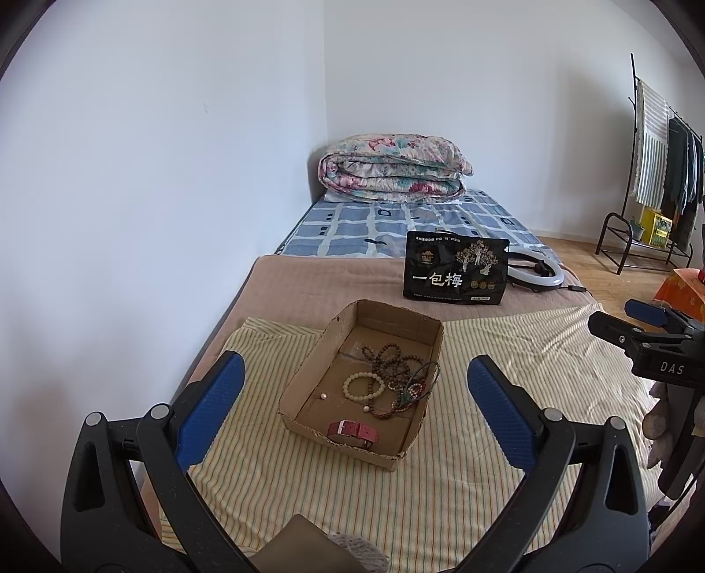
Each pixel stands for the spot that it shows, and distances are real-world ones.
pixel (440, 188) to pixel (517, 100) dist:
3.2 ft
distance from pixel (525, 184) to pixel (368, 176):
4.0 ft
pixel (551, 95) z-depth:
3.9 ft
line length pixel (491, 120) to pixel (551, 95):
1.9 ft
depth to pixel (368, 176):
4.0 ft
